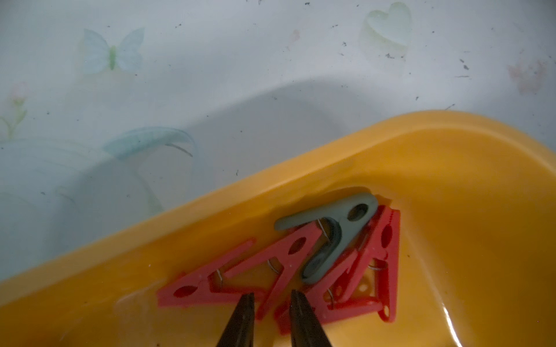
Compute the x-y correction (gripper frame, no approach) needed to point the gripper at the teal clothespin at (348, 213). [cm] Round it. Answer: 4 centimeters to the right, 3 centimeters up
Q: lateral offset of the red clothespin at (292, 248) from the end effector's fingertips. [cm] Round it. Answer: 1 centimeter to the right
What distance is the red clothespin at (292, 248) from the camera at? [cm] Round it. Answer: 10 centimeters
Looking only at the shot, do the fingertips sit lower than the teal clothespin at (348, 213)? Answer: Yep
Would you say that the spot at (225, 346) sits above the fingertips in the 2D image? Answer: Nope
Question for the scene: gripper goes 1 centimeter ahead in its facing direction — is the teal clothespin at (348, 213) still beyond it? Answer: Yep
